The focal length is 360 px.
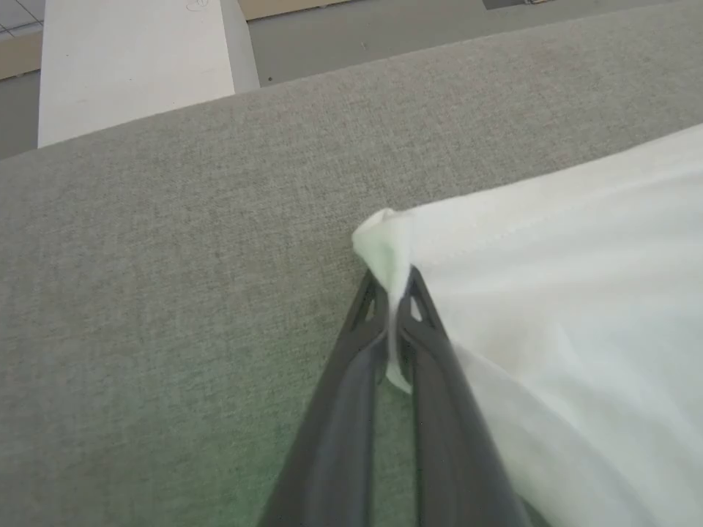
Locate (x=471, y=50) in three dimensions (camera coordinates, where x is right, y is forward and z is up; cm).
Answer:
(5.0, 14.4, 8.9)

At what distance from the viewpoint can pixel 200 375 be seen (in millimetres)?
111

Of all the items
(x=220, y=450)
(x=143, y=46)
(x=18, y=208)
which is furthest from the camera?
(x=143, y=46)

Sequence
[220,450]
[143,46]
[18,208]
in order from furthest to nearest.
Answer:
[143,46]
[18,208]
[220,450]

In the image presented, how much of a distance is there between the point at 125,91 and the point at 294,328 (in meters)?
0.431

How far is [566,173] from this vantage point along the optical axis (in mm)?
116

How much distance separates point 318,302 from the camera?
0.113 metres

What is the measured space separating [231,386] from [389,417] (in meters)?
0.047

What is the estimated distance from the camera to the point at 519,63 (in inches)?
5.46

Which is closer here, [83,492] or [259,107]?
[83,492]

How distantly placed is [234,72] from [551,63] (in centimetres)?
37.6

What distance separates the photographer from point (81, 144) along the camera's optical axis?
0.467 ft

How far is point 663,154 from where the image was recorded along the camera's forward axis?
0.115 m

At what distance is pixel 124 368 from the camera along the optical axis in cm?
11.4

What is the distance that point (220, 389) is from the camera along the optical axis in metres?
0.109

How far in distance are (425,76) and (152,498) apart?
168 mm

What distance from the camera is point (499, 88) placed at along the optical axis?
134mm

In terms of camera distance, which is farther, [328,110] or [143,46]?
[143,46]

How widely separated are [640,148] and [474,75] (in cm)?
6.7

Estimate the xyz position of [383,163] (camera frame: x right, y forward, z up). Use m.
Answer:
(0.011, 0.125, 0.035)

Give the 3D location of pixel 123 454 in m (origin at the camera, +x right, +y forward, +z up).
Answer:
(-0.065, 0.107, -0.054)
